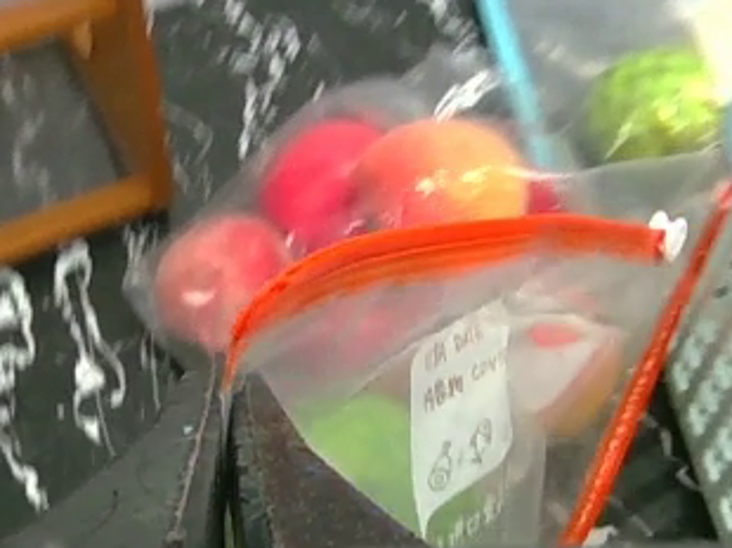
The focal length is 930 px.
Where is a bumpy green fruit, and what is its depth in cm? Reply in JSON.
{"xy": [657, 107], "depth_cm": 46.5}
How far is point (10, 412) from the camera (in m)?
0.460
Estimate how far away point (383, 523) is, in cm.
8.6
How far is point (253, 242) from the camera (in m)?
0.426
